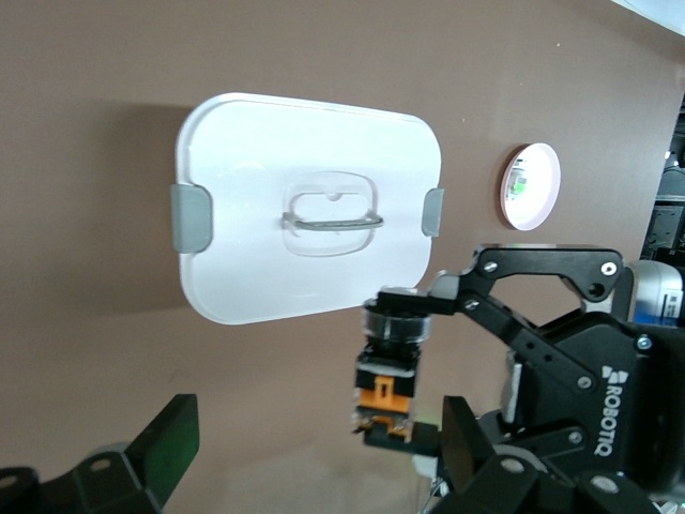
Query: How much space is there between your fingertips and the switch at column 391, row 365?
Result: It measures 0.053 metres.
